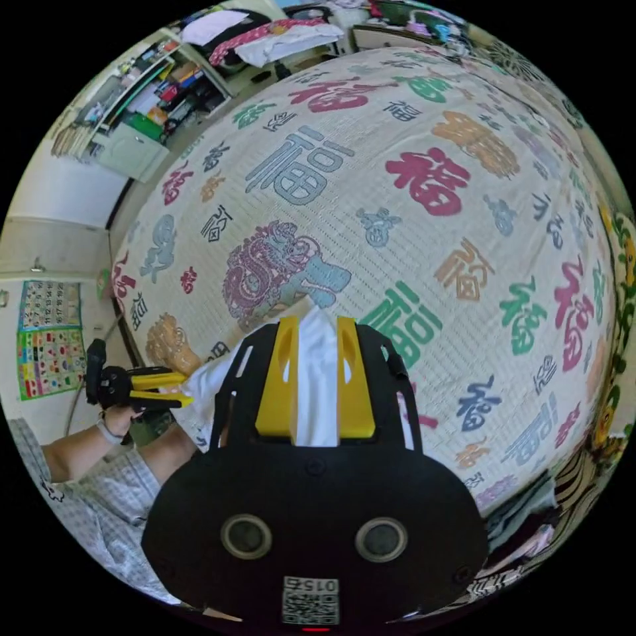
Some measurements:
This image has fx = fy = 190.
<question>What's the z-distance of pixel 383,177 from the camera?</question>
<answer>About 7.2 in</answer>
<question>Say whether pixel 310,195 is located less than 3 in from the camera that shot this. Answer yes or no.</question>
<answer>No</answer>
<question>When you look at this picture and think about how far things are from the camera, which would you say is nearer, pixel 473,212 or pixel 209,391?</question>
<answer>Pixel 473,212</answer>
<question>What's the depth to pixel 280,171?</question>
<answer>About 8.3 in</answer>
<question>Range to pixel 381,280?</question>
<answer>About 7.6 in</answer>
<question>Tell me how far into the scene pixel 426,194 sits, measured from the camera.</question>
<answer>About 6.8 in</answer>
